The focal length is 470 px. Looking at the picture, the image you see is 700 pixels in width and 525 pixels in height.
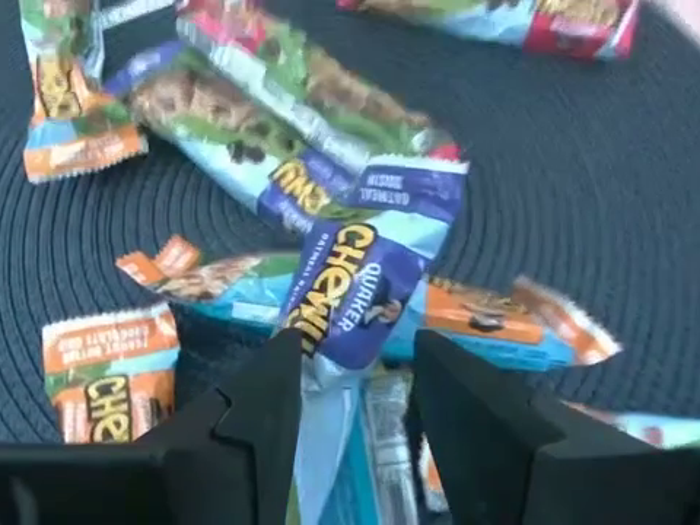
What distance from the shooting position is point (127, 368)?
129mm

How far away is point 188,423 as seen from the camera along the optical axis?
62 millimetres

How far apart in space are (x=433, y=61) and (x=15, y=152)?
0.17 meters

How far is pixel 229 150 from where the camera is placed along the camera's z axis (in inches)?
6.48

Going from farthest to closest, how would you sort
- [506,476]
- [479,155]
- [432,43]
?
1. [432,43]
2. [479,155]
3. [506,476]

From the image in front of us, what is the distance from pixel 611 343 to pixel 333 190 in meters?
0.09

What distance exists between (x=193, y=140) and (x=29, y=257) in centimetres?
7.0

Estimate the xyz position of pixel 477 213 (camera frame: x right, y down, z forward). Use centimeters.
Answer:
(4.6, -1.8, 17.6)

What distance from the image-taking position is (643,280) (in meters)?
0.17

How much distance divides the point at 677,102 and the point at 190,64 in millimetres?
196

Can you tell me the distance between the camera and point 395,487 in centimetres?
12.6

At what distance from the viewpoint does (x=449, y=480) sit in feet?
0.28

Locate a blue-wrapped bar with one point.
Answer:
(355, 285)

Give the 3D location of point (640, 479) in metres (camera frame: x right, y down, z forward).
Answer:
(0.026, 0.019, 0.044)

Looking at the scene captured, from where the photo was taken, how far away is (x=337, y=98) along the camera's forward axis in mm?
169

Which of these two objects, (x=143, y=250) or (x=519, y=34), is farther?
(x=519, y=34)

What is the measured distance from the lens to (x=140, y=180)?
0.17 metres

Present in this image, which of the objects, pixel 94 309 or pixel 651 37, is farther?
pixel 651 37
